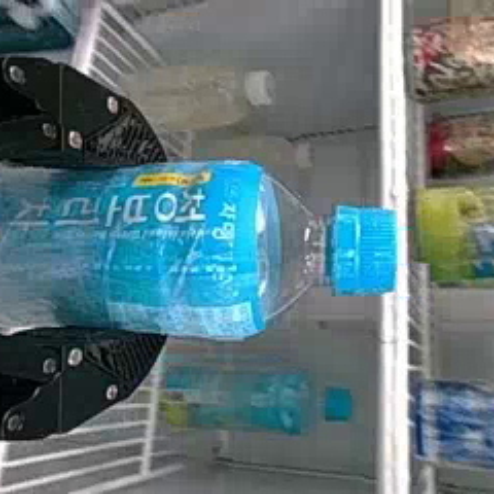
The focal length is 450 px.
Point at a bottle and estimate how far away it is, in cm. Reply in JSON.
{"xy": [178, 250], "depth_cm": 13.7}
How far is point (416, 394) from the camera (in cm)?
28.3
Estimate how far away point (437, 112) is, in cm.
57.2
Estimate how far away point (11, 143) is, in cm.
11.0
